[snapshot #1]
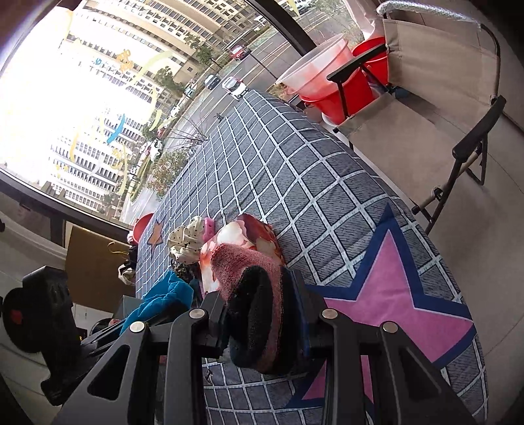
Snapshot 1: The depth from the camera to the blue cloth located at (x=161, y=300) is 163 millimeters.
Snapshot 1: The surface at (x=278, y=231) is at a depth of 266 millimeters.
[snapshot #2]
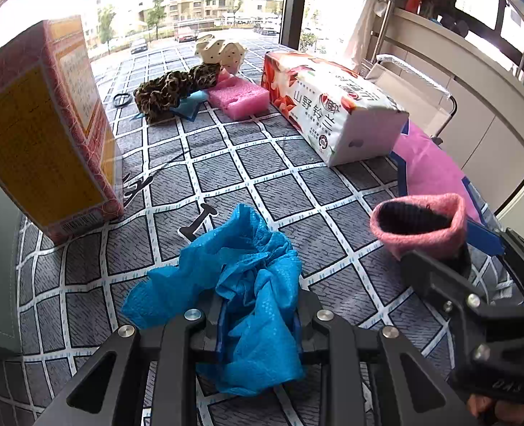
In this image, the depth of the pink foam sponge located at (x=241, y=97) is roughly 212 millimeters.
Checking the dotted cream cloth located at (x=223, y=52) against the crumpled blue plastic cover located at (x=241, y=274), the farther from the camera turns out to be the dotted cream cloth.
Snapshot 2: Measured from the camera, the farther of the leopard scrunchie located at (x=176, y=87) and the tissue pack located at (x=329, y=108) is the leopard scrunchie.
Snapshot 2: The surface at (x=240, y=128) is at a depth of 209 millimeters.
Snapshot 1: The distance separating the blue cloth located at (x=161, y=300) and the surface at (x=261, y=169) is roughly 252 millimeters.
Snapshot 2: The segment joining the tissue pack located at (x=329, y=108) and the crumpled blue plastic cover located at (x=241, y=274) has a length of 144 millimeters.
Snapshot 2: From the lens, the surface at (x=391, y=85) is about 672 millimeters away.
